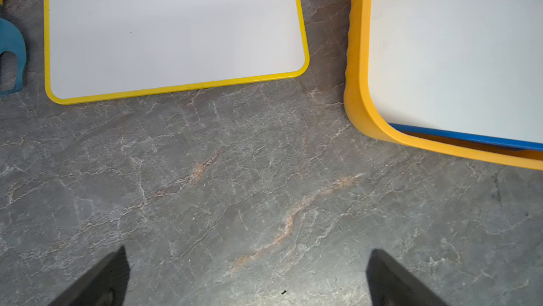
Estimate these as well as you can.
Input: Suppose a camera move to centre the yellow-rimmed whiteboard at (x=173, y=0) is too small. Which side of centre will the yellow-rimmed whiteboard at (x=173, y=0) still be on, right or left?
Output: Left
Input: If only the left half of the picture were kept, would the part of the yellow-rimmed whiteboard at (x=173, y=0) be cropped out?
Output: No
